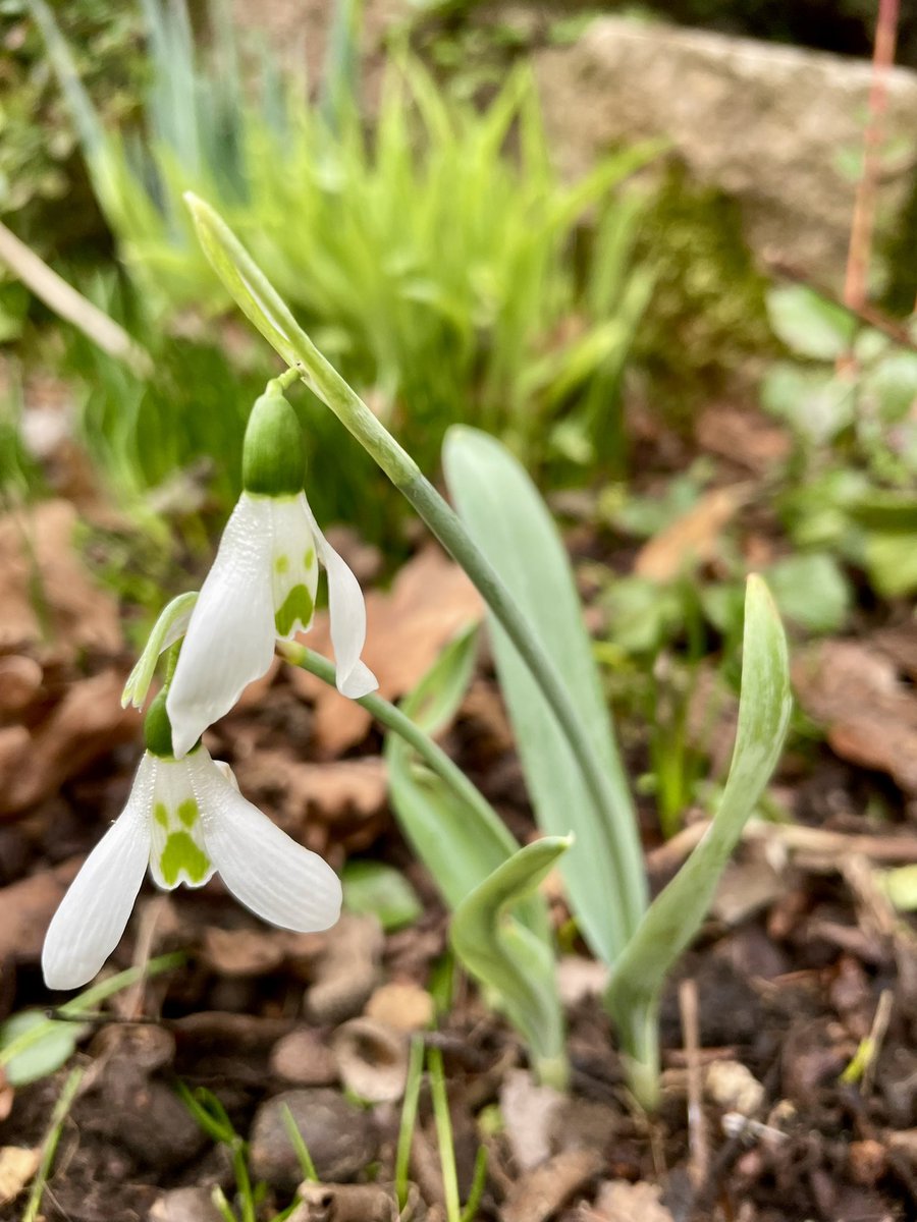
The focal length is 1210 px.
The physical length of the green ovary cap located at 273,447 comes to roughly one centimetre.
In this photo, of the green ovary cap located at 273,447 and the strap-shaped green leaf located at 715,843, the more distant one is the strap-shaped green leaf.
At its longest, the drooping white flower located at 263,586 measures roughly four centimetres.
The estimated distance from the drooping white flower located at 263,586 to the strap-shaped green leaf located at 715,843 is seven centimetres.
